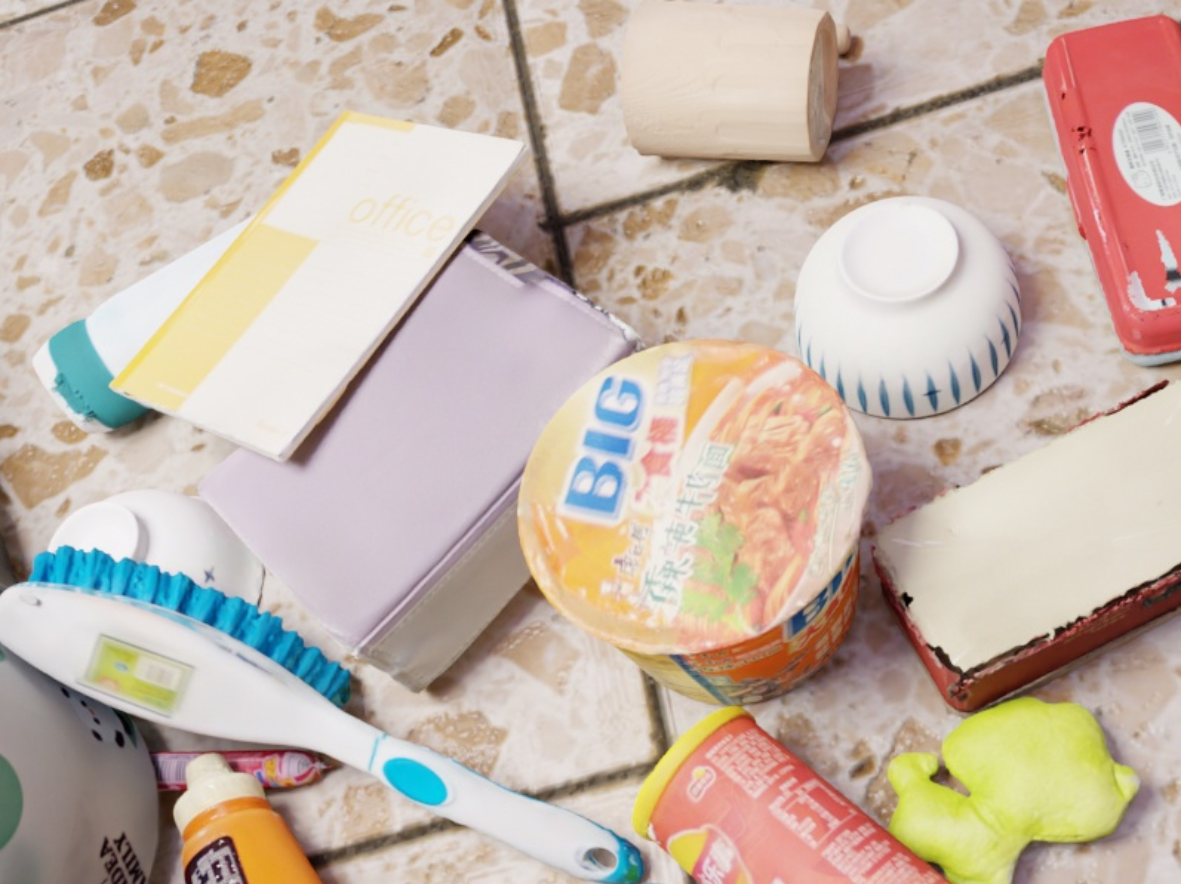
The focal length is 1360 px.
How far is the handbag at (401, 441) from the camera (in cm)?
67.2
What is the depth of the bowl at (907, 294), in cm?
68.1
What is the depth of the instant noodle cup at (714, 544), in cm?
61.5
